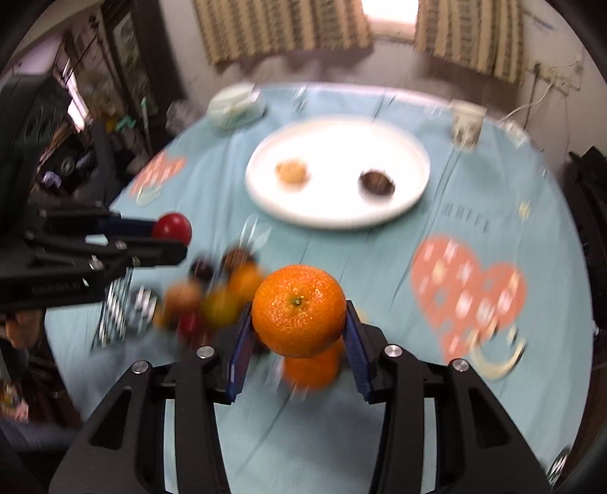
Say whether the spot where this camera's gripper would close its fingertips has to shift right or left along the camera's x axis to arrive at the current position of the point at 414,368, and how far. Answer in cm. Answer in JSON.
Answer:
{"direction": "right", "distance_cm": 3.7}

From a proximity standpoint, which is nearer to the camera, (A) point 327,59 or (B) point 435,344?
(B) point 435,344

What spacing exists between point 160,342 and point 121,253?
17.2 centimetres

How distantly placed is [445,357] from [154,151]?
79.20 inches

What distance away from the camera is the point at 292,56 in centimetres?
86.4

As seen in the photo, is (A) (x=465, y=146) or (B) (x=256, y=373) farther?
(A) (x=465, y=146)

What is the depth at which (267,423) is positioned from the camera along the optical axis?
161 mm

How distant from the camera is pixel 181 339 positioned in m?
0.215

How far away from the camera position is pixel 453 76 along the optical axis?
62.2 cm

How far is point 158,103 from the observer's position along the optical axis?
1143 mm

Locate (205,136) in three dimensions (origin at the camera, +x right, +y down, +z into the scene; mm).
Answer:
(-226, -266, 477)

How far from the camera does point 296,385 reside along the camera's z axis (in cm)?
18.0

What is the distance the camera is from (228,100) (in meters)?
0.412

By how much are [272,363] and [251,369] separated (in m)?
0.022

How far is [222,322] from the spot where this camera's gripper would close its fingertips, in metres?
0.092

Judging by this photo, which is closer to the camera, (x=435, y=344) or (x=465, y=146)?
(x=435, y=344)

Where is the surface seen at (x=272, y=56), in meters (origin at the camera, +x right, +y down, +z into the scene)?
(-0.141, -0.983, 0.896)

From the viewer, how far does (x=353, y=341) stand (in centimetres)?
9.0

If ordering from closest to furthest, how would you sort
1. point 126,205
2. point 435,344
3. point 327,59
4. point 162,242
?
1. point 162,242
2. point 435,344
3. point 126,205
4. point 327,59

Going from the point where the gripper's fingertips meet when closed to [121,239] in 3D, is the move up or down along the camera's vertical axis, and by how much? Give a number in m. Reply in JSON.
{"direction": "up", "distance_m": 0.042}

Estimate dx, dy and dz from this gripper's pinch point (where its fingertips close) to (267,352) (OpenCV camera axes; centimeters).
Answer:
(-3.2, 6.0, 7.2)

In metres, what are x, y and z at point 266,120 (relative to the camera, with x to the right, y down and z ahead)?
(-0.076, -0.289, 0.467)

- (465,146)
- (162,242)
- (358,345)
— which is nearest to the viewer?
(358,345)

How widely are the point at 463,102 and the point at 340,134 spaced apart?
855mm

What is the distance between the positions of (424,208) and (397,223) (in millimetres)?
48

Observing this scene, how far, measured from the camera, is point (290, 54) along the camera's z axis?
2.818 ft

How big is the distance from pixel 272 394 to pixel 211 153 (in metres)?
0.428
